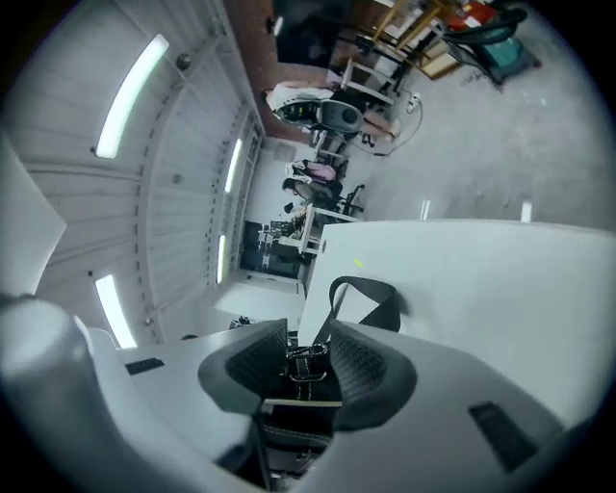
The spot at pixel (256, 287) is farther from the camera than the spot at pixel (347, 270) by 13 feet.
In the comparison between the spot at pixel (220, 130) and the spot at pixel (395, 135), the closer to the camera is the spot at pixel (395, 135).
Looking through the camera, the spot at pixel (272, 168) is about 13 feet away.
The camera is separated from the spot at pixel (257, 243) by 15 feet.
